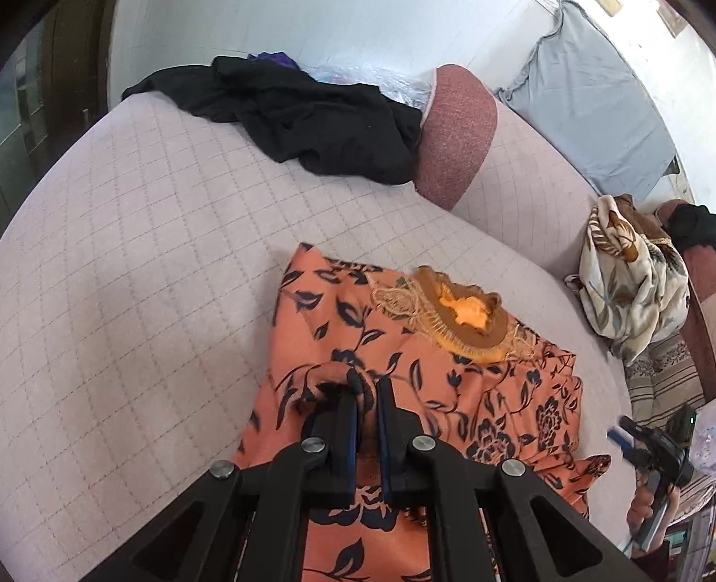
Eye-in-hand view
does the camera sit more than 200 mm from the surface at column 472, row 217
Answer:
Yes.
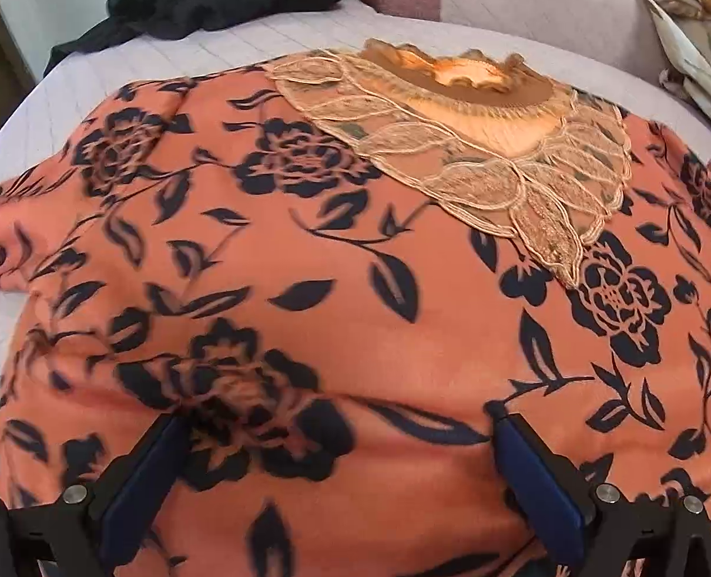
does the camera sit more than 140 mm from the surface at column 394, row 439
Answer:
No.
